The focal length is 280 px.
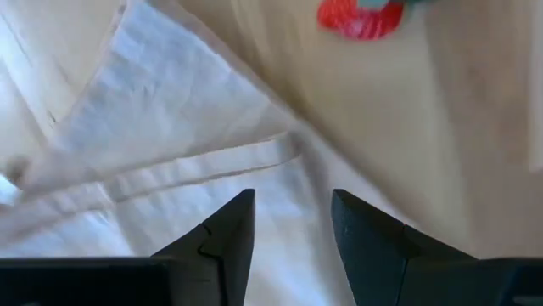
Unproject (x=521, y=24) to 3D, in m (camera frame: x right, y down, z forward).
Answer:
(0.115, -0.061, 0.126)

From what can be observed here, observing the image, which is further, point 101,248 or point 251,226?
point 101,248

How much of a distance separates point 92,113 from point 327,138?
0.428ft

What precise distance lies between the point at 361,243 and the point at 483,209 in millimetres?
123

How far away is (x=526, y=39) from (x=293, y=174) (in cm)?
12.8

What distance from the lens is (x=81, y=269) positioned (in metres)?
0.034

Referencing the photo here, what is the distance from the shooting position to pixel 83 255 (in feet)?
0.643

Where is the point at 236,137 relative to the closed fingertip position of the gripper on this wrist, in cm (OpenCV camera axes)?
(-3.0, -2.9, 3.6)

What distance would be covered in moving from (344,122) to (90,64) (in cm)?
14.6

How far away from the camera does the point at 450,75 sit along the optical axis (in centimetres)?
13.7

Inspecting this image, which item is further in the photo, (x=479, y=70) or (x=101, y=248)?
(x=101, y=248)

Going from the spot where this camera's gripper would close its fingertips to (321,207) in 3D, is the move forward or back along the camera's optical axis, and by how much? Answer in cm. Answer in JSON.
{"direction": "forward", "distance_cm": 4.4}

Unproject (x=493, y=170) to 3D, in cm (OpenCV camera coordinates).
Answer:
(12.0, 0.7, 14.9)

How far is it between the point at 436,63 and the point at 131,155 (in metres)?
0.169

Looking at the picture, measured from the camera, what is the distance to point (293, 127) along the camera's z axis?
0.468 feet

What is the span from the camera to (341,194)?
0.102 m

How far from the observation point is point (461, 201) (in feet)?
0.514

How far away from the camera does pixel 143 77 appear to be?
0.492 ft

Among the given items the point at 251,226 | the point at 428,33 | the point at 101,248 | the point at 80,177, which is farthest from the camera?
the point at 101,248

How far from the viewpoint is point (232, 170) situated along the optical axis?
15.4 centimetres

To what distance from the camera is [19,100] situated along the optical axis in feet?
0.544

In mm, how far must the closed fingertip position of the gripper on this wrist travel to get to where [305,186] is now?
45

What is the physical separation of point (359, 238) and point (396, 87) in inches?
3.68

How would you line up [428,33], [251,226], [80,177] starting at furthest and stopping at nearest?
1. [80,177]
2. [428,33]
3. [251,226]

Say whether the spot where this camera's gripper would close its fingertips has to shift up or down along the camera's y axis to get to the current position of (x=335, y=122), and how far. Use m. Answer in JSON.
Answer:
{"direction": "up", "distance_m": 0.038}

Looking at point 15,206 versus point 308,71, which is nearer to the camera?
point 308,71

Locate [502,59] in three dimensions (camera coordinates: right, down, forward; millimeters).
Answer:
(111, -47, 132)
